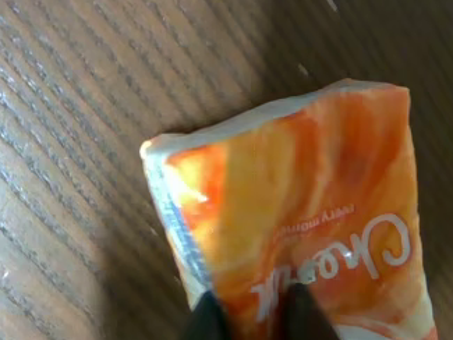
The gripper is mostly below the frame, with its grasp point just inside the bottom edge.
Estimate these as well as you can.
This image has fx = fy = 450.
Prompt: Give the distance from the end effector fingertips to the small orange-edged packet. Report lengths in m. Tell me briefly.
Response: Estimated at 0.032 meters.

